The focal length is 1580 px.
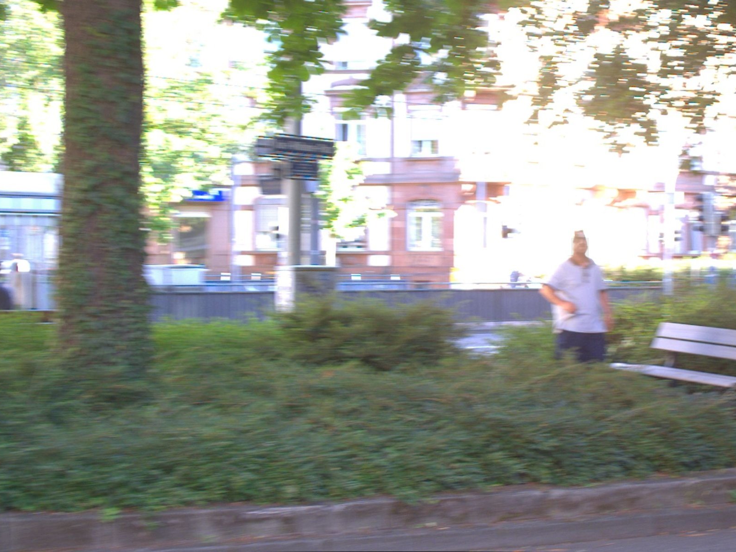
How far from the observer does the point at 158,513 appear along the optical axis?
8277 millimetres

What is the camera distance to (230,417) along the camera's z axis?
974 cm

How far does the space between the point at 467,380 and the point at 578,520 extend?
2.38m

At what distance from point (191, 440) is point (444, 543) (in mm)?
1517

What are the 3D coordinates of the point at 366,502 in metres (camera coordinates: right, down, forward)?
(-0.01, 1.23, 8.60)

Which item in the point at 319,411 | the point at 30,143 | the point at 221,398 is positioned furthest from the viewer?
the point at 30,143

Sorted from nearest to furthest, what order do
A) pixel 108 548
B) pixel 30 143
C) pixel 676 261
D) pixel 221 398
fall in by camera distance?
1. pixel 108 548
2. pixel 221 398
3. pixel 30 143
4. pixel 676 261

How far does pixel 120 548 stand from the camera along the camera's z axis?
26.5 ft

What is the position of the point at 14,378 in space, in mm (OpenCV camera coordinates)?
(-2243, 645, 10038)

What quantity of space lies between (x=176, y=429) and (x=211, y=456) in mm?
537

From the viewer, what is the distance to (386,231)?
2515 inches

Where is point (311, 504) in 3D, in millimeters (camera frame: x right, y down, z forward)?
(-305, 1227, 8542)

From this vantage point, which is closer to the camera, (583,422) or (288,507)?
(288,507)

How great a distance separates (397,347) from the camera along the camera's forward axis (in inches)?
510

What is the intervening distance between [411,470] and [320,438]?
2.01ft

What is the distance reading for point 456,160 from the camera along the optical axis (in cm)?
6251

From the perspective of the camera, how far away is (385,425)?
31.1 feet

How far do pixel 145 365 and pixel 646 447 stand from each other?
11.4 feet

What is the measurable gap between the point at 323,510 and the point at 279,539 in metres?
0.30

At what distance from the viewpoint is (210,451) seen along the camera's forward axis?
8.68 meters

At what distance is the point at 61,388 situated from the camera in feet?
32.7

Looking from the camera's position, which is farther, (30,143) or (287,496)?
(30,143)

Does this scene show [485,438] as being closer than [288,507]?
No
